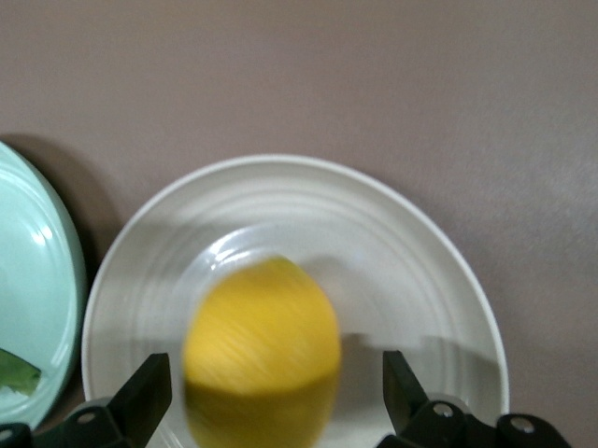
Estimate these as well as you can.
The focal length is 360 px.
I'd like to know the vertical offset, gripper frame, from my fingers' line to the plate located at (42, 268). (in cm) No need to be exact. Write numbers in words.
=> Three centimetres up
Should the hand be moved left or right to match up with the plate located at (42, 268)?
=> Left
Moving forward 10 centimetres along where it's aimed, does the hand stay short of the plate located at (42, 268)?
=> No
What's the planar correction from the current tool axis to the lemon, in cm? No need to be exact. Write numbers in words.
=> Zero centimetres left / two centimetres up
